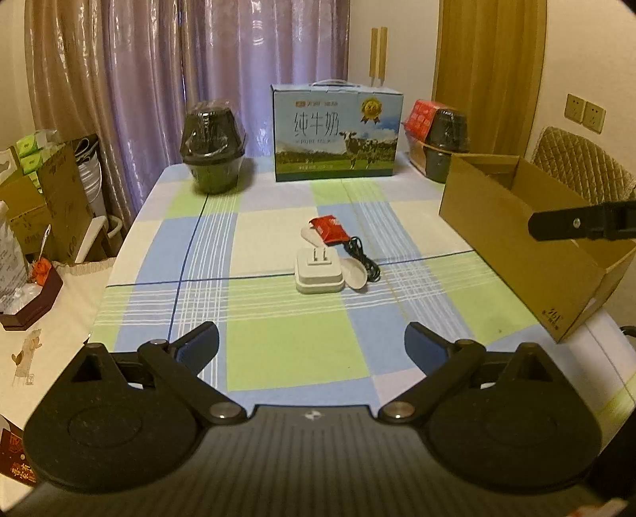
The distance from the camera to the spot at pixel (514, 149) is 34.9 in.
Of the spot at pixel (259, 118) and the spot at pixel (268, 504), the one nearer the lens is the spot at pixel (268, 504).
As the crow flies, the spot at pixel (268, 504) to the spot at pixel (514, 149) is 48.3 in.
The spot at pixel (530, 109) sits 30.9 in from the camera.
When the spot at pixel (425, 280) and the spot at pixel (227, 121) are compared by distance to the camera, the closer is the spot at pixel (425, 280).
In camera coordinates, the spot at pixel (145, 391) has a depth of 2.4 in.
